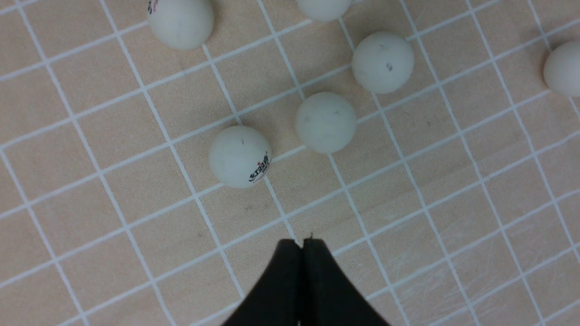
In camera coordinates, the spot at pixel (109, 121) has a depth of 26.8 centimeters.
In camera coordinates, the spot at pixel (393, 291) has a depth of 29.3 centimeters.
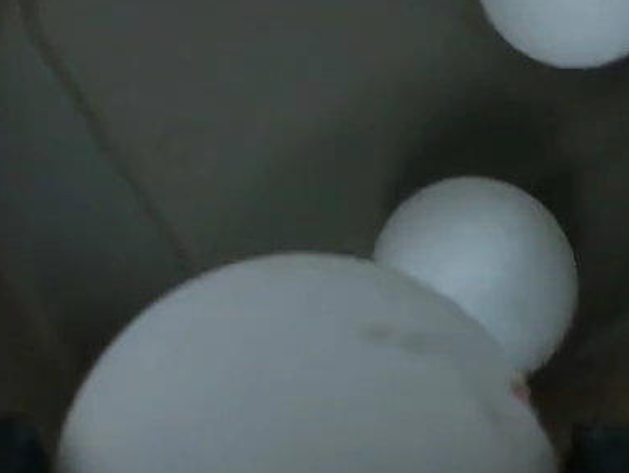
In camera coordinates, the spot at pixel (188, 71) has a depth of 30.8 centimeters.
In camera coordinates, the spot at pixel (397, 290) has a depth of 11.1 centimeters.
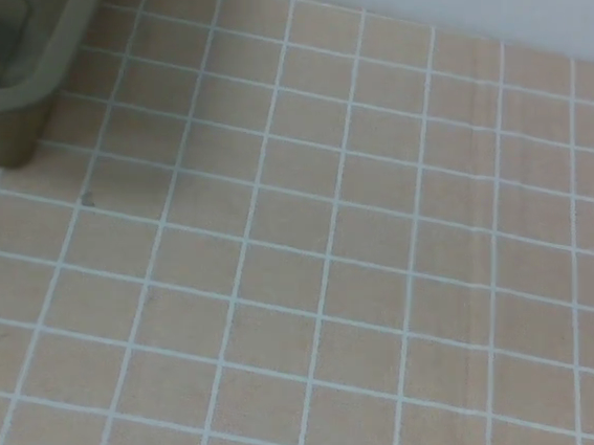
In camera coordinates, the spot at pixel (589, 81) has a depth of 64.4 centimeters.
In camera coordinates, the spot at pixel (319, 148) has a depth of 58.0 centimeters.
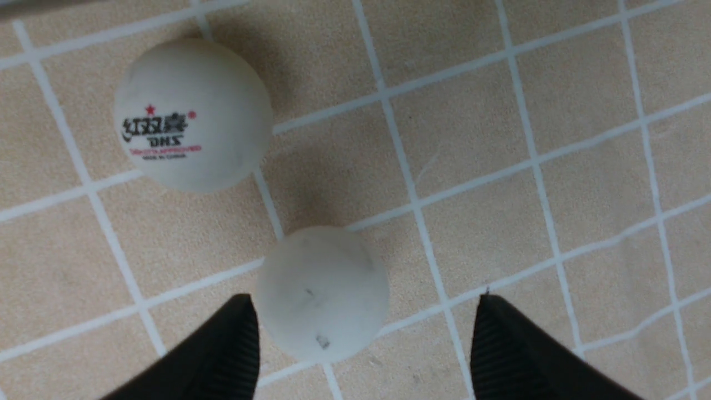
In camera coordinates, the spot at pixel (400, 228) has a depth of 17.5 centimeters.
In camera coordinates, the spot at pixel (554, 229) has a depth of 19.0 centimeters.
